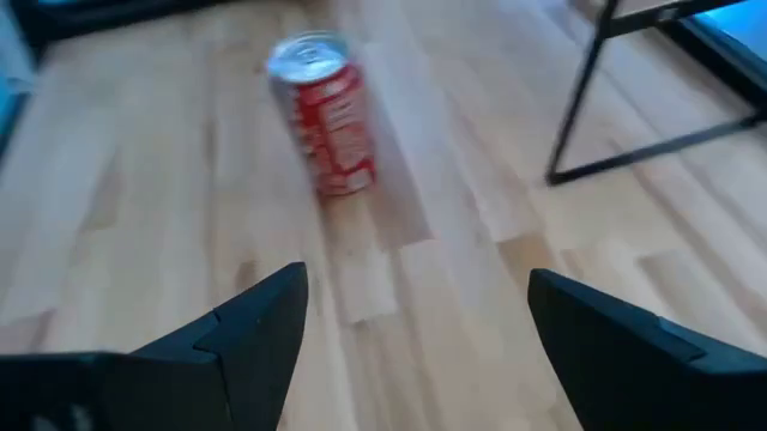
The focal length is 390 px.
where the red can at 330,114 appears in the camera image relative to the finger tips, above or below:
above
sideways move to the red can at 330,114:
2.0 in to the left
